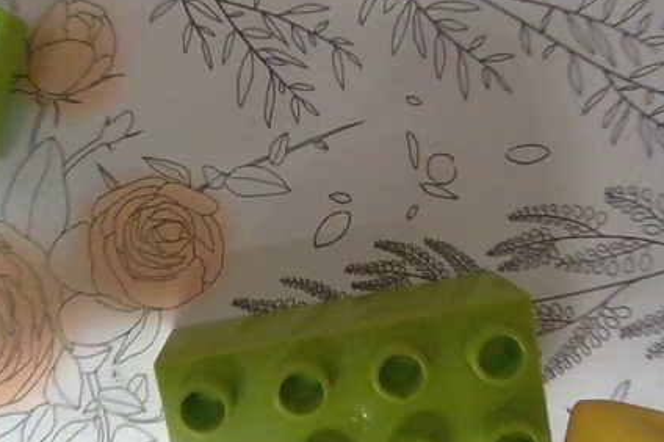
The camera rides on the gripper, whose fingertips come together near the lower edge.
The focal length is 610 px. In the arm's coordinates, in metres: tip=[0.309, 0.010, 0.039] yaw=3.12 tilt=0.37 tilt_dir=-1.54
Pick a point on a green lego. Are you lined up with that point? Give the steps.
Green lego: pixel (353, 417)
Going straight down, the gripper lands at: (278, 419)
Error right in the picture ≈ 0.012 m
Error up in the picture ≈ -0.001 m
Picture right, in the arm's axes = (cos(yaw), sin(yaw)) = (cos(3.12), sin(3.12)) = (-1.000, 0.022)
Picture up, in the arm's axes = (-sin(yaw), cos(yaw)) = (-0.022, -1.000)
Move = error right * picture right + error up * picture up = 0.012 * (-1.000, 0.022) + (-0.001) * (-0.022, -1.000) = (-0.012, 0.001) m
Target = tip + move = (0.309, 0.010) + (-0.012, 0.001) = (0.297, 0.011) m
Distance to move = sqrt((-0.012)^2 + 0.001^2) = 0.012 m
Lined up (within 0.02 m)? 0.012 < 0.02, so yes
